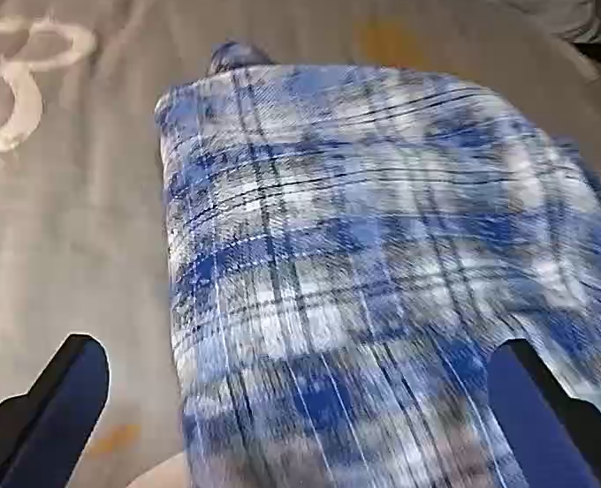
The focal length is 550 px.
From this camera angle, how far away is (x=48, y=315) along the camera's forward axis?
0.187 m

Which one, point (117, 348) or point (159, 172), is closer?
point (117, 348)

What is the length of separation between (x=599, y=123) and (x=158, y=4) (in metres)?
0.437

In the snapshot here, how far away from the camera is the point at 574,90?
524mm

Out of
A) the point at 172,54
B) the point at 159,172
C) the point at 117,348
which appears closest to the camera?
the point at 117,348

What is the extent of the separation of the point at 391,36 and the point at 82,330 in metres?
0.371

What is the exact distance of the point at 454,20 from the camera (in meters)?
0.527

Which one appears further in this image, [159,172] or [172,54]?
[172,54]

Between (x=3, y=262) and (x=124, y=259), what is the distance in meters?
0.051

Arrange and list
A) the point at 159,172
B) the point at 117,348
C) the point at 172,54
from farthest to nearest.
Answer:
the point at 172,54
the point at 159,172
the point at 117,348

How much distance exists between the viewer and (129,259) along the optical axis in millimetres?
217

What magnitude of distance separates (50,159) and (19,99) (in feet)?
0.177

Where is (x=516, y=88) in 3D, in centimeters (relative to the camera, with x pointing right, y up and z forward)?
(20.6, 14.4, 47.0)

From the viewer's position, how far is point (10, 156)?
0.740ft

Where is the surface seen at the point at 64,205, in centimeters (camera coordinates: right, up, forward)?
(-10.3, 1.5, 22.0)

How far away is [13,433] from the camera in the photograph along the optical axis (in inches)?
2.98

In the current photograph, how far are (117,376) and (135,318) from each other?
0.085 feet

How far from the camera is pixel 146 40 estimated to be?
328 millimetres

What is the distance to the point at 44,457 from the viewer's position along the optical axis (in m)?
0.079

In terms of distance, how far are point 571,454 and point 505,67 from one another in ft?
1.627

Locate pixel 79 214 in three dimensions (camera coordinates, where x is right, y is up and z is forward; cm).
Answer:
(-9.5, 1.1, 22.1)

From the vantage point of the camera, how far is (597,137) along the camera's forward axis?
0.464 m

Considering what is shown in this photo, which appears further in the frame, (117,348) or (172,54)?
(172,54)
